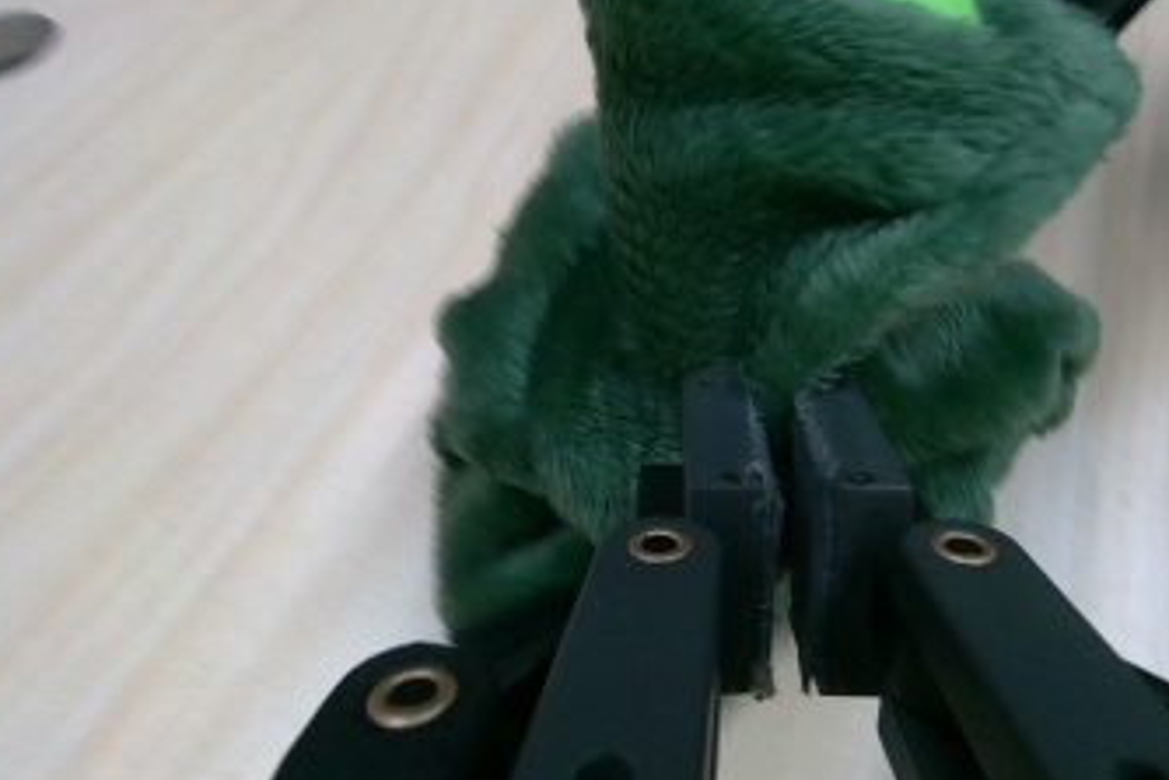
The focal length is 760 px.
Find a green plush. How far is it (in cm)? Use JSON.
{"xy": [775, 218], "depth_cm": 9.8}
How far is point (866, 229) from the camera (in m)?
0.095
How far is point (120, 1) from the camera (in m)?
0.309
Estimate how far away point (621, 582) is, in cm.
6.7
